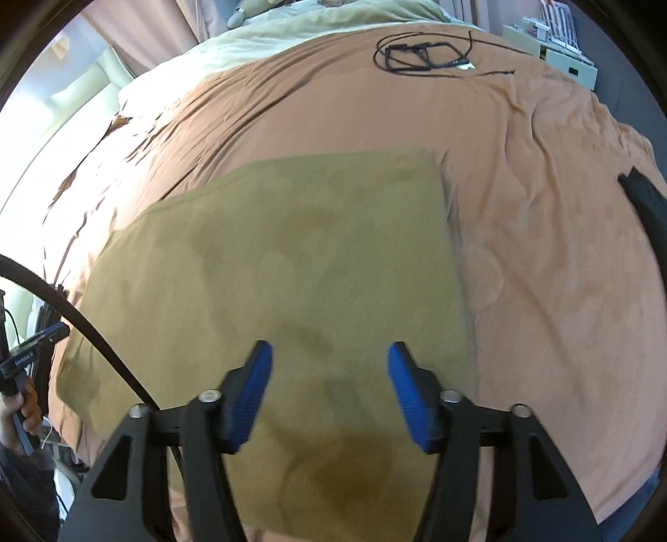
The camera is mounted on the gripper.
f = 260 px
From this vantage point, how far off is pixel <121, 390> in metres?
0.211 m

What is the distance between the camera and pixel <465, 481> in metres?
0.043 m

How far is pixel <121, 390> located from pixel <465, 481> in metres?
0.321 m

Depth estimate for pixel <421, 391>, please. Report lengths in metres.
0.082 m

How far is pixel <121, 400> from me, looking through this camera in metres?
0.206 m

